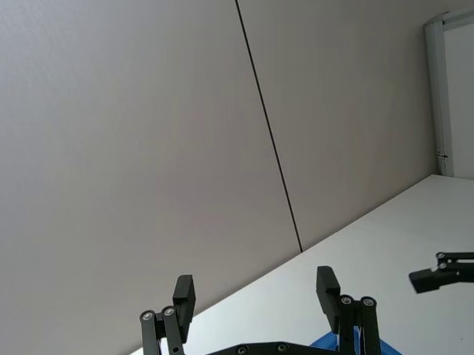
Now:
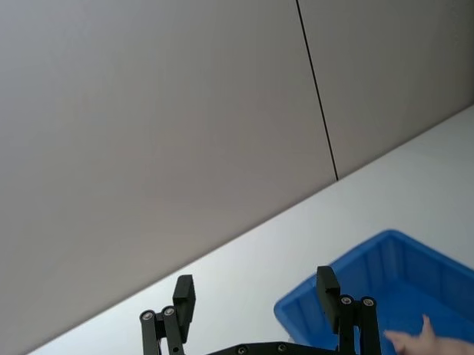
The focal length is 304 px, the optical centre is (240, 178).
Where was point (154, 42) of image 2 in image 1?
[108, 113]
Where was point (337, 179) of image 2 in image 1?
[301, 250]
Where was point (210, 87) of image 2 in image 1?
[167, 158]
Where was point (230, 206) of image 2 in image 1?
hidden
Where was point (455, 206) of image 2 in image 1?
hidden
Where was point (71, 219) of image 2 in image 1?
out of view
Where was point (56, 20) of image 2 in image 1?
[0, 88]
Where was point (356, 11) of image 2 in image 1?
[313, 90]
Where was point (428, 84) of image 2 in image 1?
[385, 157]
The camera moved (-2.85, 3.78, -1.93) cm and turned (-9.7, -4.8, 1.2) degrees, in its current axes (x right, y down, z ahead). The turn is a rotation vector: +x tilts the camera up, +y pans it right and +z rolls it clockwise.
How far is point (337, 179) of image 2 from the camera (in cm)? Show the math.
Match in image 1: (301, 250)
Lens distortion: small
Corrected for the turn = (301, 250) rotated by (9.7, 4.8, -1.2) degrees = (327, 197)
Disparity in y = 197 - 179 = 18 px
Pixels from centre = 197 - 178 = 19 px
Depth = (focal length * move down - pixels from centre * move ahead) / disparity = (304 * 3.78 - 19 * (-1.93)) / 18 = (1149.12 - (-36.67)) / 18 = 1185.79 / 18 = 65.9 cm
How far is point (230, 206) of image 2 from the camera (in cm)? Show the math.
Match in image 1: hidden, so can't triangulate
Depth: about 56.2 cm
